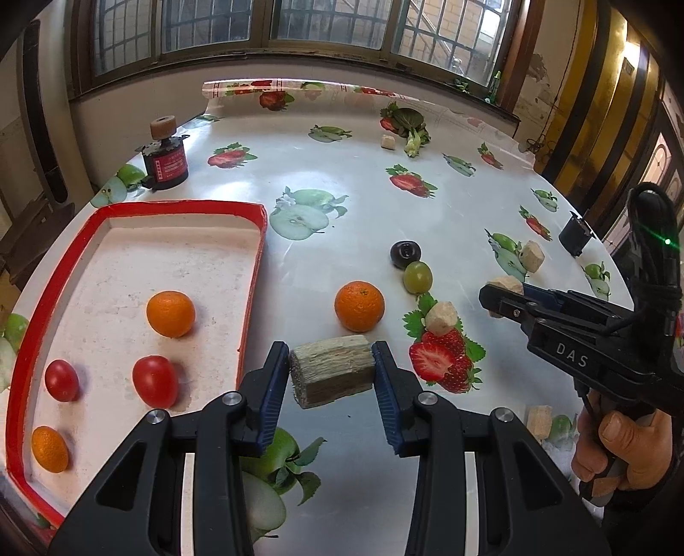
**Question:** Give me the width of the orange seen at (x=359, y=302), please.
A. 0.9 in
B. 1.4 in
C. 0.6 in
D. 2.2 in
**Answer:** B

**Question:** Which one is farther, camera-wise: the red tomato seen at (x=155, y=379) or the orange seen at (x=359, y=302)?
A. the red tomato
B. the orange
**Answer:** B

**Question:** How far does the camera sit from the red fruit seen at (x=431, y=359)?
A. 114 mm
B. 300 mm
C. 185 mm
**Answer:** C

